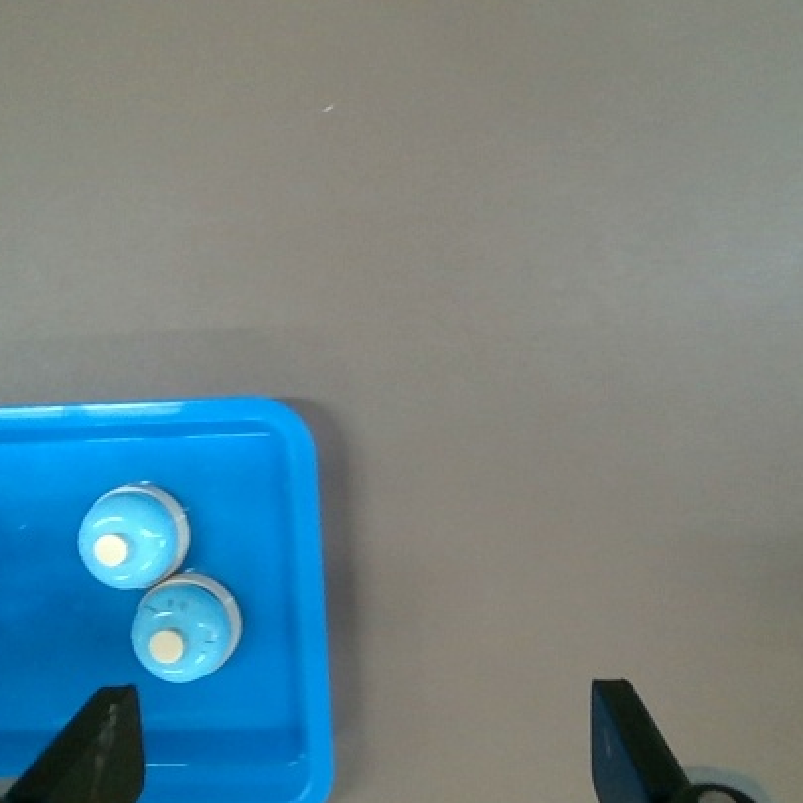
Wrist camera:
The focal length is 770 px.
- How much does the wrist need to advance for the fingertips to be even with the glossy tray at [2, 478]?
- 32.7 centimetres
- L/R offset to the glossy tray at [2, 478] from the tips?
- 25.3 centimetres to the left
